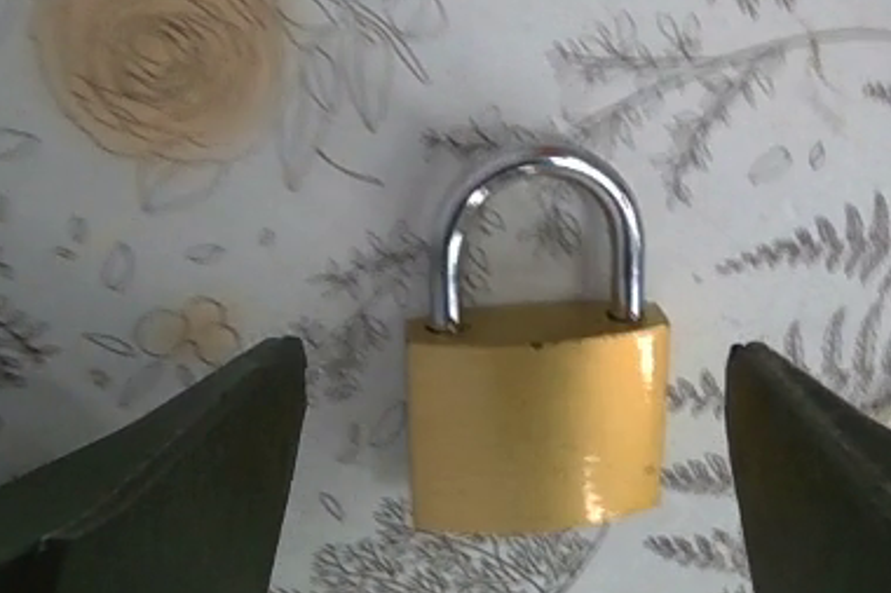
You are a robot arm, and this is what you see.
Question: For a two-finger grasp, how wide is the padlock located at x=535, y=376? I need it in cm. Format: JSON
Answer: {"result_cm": 4.6}

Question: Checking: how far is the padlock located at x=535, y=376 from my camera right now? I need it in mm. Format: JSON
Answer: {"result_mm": 176}

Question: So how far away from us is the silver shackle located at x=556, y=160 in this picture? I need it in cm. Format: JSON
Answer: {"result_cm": 18.1}

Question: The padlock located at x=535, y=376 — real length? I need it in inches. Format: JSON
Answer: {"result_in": 2.8}

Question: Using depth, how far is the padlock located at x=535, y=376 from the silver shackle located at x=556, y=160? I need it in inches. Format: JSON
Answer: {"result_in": 1.5}

